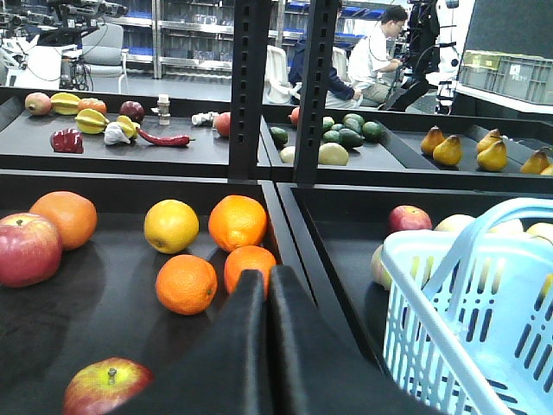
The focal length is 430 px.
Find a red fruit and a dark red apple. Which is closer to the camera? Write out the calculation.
Red fruit: at (221, 121), depth: about 132.5 cm
Dark red apple: at (31, 248), depth: about 53.6 cm
Compare the depths: 53.6 < 132.5
Closer: dark red apple
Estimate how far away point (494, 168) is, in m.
1.24
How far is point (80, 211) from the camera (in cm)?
64.2
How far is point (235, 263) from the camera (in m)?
0.55
